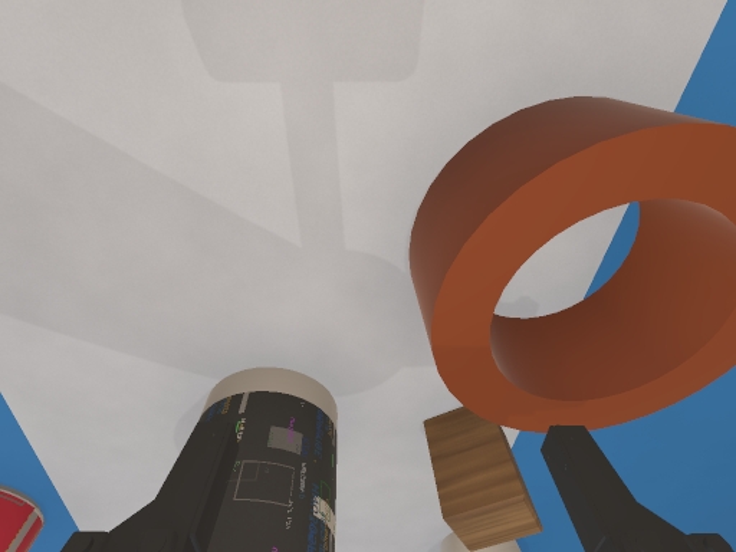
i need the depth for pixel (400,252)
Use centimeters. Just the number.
15.7
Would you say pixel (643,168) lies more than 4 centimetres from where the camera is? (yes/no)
Yes
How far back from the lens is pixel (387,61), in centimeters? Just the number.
12.1
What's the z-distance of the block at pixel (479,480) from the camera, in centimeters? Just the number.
17.4
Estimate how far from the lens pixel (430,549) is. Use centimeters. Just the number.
29.6
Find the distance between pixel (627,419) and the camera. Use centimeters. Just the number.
14.5
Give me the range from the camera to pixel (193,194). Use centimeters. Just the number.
14.0
